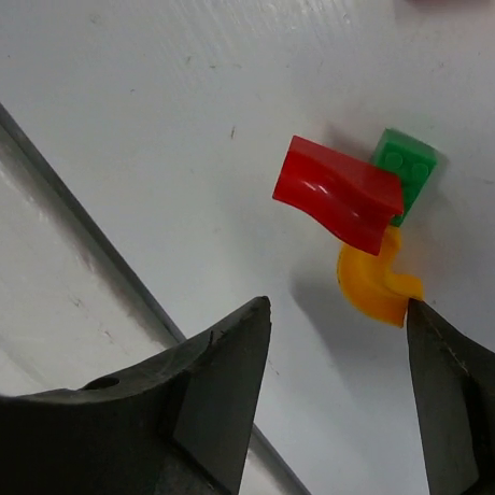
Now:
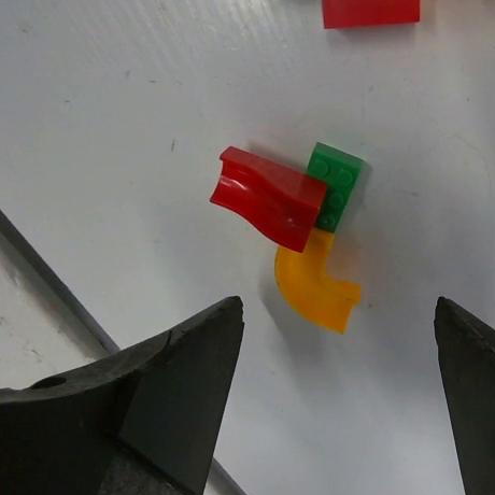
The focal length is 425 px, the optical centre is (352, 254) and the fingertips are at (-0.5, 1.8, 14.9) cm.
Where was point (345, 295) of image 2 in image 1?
[407, 291]
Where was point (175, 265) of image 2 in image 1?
[235, 254]
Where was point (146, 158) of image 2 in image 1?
[207, 146]
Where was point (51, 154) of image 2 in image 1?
[117, 143]
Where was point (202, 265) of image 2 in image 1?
[261, 255]
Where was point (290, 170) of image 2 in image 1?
[357, 161]
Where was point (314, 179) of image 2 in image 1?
[386, 172]
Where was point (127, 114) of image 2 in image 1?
[188, 101]
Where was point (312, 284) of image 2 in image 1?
[373, 280]
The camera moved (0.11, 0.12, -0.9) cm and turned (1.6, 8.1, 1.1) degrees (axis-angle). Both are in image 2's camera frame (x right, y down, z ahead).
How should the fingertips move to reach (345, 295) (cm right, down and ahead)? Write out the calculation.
Same point in image 1: (407, 291)
Lens distortion: small
With the camera's turn undone = (407, 291) rotated by (-1.6, -8.1, -1.1) degrees = (347, 302)
Shift in y = 302 − 295 = 7 px, too small to triangulate
Estimated depth ≈ 15.7 cm
Right of the camera = (x − centre x) × depth ÷ focal length = (345 − 352) × 15.7 ÷ 425 = -0.3 cm
Down from the camera = (y − centre y) × depth ÷ focal length = (295 − 254) × 15.7 ÷ 425 = 1.5 cm
From the fingertips = (right, down, depth) − fingertips = (-0.3, 1.5, 15.7) − (-0.5, 1.8, 14.9) = (0.2, -0.3, 0.8) cm
Between the fingers? maybe
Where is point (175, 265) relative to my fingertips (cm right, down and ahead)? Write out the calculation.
Same point in image 1: (235, 254)
Lens distortion: small
With the camera's turn undone = (235, 254) rotated by (-1.6, -8.1, -1.1) degrees = (167, 269)
Shift in x = 167 − 175 = -8 px, too small to triangulate
Estimated depth ≈ 16.3 cm
Right of the camera = (x − centre x) × depth ÷ focal length = (175 − 352) × 16.3 ÷ 425 = -6.8 cm
Down from the camera = (y − centre y) × depth ÷ focal length = (265 − 254) × 16.3 ÷ 425 = 0.4 cm
From the fingertips = (right, down, depth) − fingertips = (-6.8, 0.4, 16.3) − (-0.5, 1.8, 14.9) = (-6.3, -1.4, 1.4) cm
Between the fingers? no
